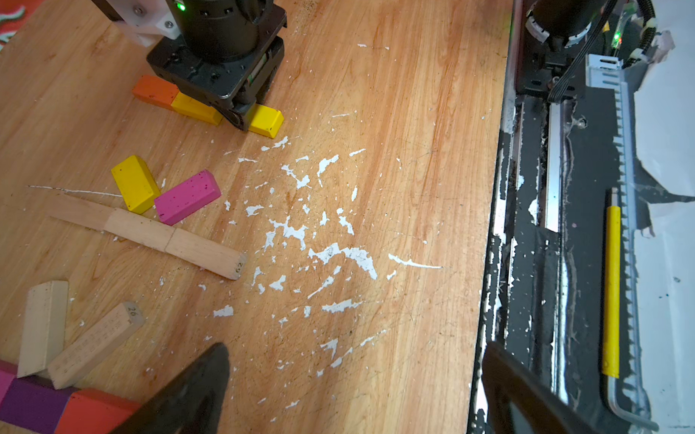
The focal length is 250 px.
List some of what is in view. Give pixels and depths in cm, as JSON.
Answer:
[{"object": "magenta block", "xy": [187, 195], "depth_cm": 27.1}, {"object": "loose yellow block", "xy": [135, 183], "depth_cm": 28.2}]

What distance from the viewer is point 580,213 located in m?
0.243

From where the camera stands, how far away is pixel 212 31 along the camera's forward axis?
20.1 cm

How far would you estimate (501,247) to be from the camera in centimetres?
24.4

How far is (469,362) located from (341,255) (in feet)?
0.464

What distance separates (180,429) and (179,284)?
0.719 ft

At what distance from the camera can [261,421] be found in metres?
0.220

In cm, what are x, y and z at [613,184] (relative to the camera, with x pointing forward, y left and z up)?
(24.7, -26.9, 3.1)

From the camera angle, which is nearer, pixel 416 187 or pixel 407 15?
pixel 416 187

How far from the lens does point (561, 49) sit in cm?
29.0

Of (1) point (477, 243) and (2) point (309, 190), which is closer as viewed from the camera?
(1) point (477, 243)

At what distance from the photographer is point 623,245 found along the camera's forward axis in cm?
23.2

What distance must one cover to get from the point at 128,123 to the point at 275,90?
0.189 metres

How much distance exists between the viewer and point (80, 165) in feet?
1.026

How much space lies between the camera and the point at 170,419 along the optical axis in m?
0.068

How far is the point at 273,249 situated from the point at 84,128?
29.8cm

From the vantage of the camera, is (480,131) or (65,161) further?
(65,161)

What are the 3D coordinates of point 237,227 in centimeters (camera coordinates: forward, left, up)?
(27.1, 11.6, -1.0)
